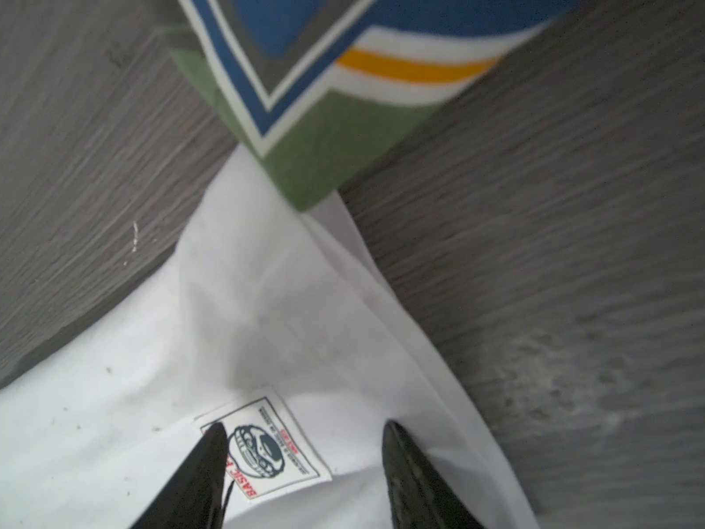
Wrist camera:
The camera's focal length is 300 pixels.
sideways and vertical correction to aim the gripper at the sewn white label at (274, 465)?
(A) left by 1.6 cm and up by 2.0 cm
(B) left by 1.6 cm and down by 2.0 cm
B
